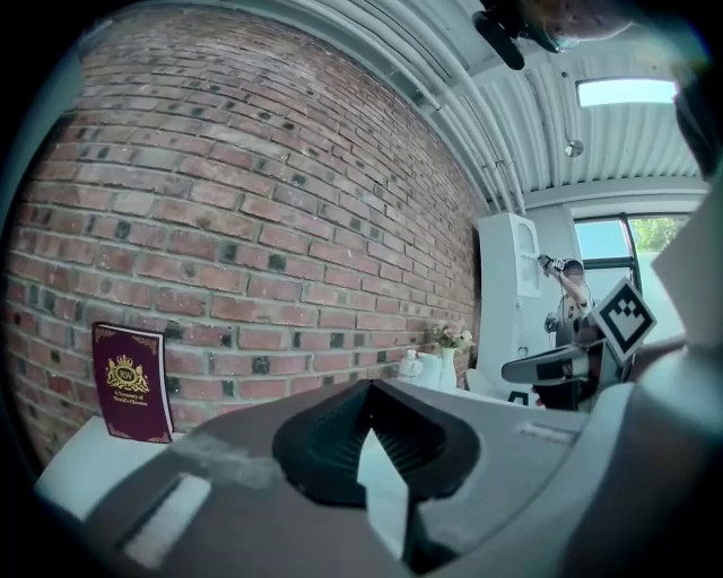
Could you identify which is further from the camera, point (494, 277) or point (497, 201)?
point (497, 201)

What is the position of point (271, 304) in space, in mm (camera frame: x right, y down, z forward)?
(-210, 25, 348)

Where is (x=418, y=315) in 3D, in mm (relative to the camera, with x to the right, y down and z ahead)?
(217, 94, 689)

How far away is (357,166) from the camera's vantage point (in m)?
0.506

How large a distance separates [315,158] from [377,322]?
541mm

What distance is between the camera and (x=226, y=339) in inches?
11.17

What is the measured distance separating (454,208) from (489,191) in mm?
1076

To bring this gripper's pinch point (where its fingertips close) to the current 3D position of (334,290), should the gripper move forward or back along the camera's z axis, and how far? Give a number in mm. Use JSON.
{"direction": "forward", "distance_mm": 339}

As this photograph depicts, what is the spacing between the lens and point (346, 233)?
0.477m

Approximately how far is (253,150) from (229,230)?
0.736ft

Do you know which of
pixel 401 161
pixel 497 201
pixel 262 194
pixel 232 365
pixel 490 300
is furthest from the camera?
pixel 497 201

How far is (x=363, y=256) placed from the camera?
1.683 ft

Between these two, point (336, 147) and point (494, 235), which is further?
point (494, 235)

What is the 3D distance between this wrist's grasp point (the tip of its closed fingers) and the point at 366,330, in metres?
0.409

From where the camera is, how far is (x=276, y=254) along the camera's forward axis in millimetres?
356

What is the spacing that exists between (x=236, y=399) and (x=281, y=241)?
1.218 feet

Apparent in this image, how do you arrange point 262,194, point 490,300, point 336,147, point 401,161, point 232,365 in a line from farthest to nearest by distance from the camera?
point 490,300 → point 401,161 → point 336,147 → point 262,194 → point 232,365

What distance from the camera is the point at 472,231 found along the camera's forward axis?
1.245 m

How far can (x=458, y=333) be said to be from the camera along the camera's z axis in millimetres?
597

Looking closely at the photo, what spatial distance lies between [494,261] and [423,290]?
2.650 ft

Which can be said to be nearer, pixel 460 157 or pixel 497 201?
pixel 460 157

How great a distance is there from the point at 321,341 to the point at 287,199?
1.216 ft

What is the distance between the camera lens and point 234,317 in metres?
0.297

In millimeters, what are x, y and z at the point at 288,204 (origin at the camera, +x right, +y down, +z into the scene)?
(-192, -218, 370)

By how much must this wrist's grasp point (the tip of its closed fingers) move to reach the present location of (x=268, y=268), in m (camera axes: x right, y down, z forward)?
(-0.225, -0.109, 0.234)

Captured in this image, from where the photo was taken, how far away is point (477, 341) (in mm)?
1225

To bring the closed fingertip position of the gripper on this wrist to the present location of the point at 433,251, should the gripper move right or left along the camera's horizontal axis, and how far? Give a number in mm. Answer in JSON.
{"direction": "right", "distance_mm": 318}
